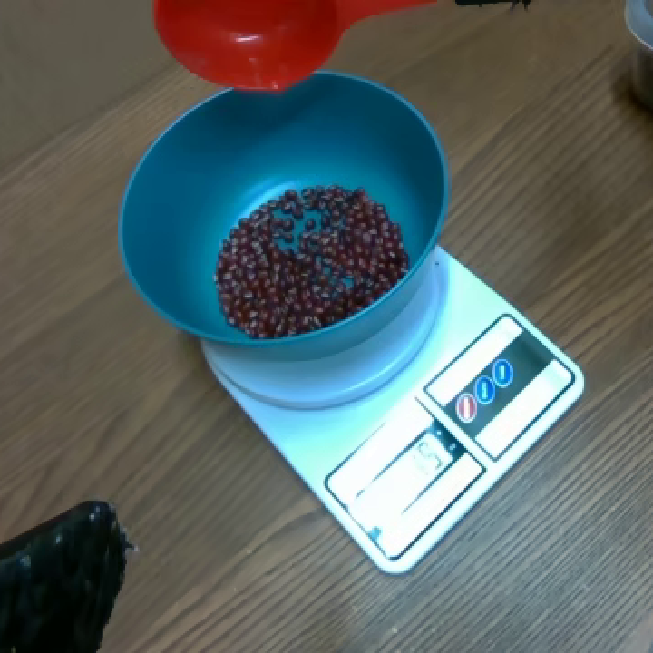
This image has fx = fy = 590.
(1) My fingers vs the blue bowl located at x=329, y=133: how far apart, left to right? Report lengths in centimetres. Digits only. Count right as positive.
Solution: -5
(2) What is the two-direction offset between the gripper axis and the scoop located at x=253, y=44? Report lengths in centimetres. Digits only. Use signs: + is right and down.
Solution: -6, -7
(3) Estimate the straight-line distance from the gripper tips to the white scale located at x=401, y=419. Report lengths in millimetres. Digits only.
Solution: 226
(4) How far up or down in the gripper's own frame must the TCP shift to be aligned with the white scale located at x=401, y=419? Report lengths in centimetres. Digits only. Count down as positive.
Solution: 11
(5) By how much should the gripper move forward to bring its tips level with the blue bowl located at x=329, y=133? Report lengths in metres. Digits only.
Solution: 0.30
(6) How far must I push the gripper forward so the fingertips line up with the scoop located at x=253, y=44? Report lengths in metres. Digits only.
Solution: 0.17
